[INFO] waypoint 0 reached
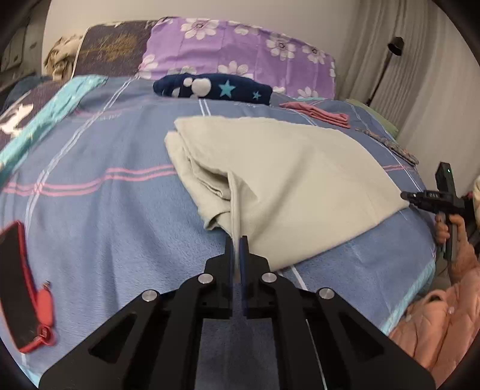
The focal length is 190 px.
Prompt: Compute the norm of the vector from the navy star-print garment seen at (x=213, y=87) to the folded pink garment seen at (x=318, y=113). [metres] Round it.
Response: It's about 0.34m.

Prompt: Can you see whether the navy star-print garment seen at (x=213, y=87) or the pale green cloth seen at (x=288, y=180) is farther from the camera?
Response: Looks like the navy star-print garment.

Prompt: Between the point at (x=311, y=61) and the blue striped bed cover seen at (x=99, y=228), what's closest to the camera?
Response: The blue striped bed cover seen at (x=99, y=228) is nearer the lens.

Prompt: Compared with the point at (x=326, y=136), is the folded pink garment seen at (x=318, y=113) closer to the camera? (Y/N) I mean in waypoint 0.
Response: N

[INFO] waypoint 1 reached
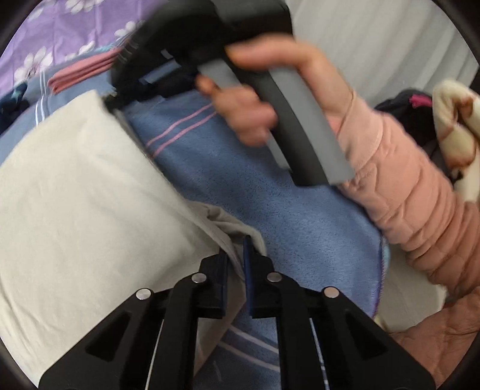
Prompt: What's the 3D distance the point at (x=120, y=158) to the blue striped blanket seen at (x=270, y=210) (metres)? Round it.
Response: It's about 0.14m.

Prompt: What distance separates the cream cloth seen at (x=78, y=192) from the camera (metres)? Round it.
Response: It's roughly 0.12m from the lens.

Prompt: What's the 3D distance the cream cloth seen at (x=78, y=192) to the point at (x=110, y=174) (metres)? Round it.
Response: About 0.04m.

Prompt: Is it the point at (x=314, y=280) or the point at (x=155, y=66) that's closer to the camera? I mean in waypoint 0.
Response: Closer: the point at (x=314, y=280)

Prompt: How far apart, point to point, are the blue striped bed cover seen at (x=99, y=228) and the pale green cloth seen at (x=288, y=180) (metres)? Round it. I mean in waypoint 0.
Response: Close to 0.21m.

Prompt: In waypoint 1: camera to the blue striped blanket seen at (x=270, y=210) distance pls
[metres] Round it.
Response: Maybe 0.17m.

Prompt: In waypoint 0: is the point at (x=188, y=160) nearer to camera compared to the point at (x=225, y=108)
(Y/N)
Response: Y

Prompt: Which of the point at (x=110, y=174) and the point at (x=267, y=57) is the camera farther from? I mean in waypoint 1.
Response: The point at (x=110, y=174) lies farther out.

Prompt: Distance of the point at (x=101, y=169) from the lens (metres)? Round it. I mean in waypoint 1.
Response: Around 0.13m.

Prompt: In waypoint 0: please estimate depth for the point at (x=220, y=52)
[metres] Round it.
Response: Around 0.89m.

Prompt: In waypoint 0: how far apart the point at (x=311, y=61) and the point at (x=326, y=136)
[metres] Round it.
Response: Somewhere around 1.19m.

